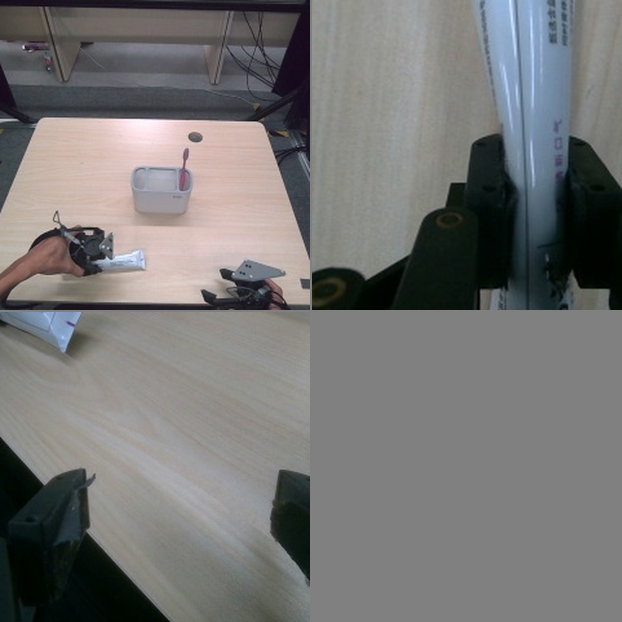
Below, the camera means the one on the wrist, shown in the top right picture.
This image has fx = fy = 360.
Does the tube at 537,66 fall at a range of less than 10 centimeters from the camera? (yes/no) Yes.
